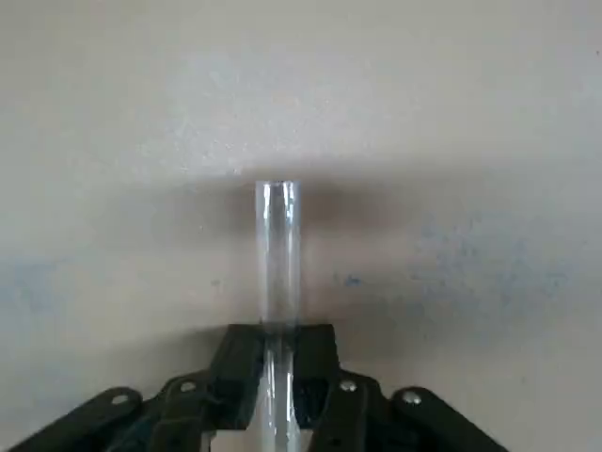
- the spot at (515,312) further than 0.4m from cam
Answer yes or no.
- no
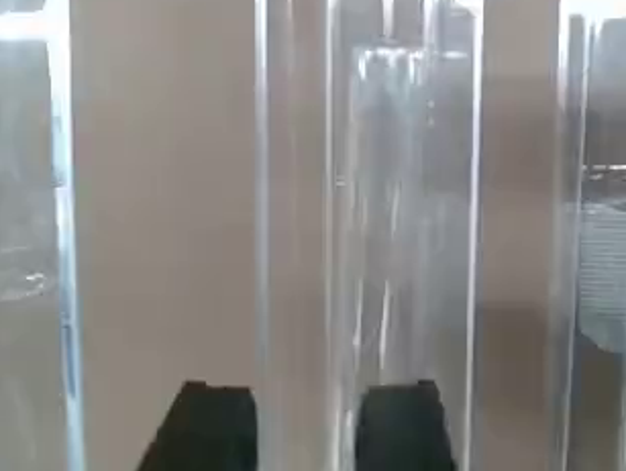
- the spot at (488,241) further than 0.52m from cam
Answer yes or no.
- no
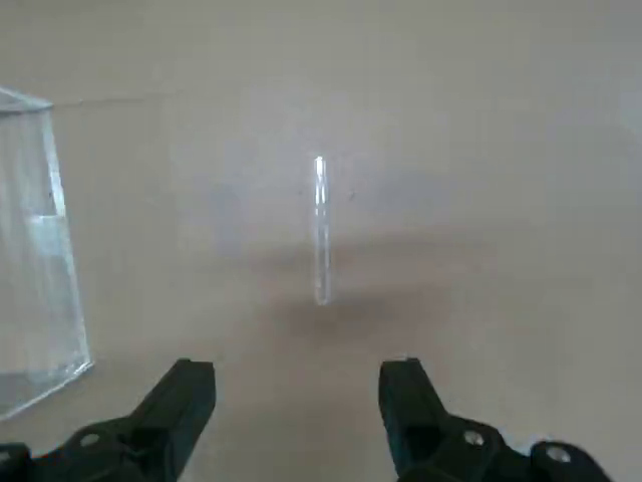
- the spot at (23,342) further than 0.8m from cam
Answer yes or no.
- no
